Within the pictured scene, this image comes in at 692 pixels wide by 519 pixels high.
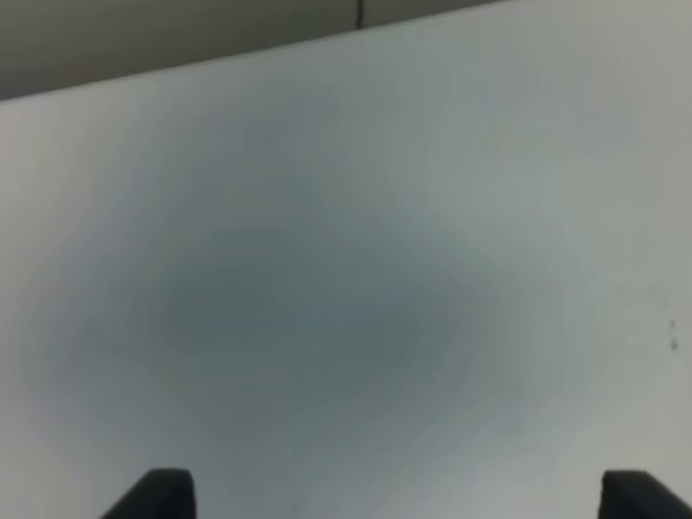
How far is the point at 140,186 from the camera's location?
27.9 cm

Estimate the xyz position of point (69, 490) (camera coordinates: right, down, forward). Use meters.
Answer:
(-0.083, 0.069, 0.271)

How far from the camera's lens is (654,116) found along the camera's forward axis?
0.920ft

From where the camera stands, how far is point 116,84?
0.927 feet

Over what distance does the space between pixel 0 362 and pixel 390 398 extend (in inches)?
4.67

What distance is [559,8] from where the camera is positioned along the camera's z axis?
28.4cm

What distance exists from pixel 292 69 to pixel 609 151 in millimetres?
103

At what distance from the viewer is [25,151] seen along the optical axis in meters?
0.280

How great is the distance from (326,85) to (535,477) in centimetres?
13.8

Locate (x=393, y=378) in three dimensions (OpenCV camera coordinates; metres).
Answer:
(0.015, 0.037, 0.273)

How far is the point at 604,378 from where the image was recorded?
0.896ft

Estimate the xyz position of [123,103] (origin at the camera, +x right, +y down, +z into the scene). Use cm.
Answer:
(-6.9, -4.9, 28.2)

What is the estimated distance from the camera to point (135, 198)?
10.98 inches

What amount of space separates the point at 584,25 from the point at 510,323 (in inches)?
3.83

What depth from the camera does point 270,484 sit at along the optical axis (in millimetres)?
271

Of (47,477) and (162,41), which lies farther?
(162,41)

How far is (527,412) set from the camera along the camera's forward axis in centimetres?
27.2

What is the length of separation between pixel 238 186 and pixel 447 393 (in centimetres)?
9.1

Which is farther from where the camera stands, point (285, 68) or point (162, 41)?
point (162, 41)

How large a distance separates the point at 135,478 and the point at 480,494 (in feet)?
0.343
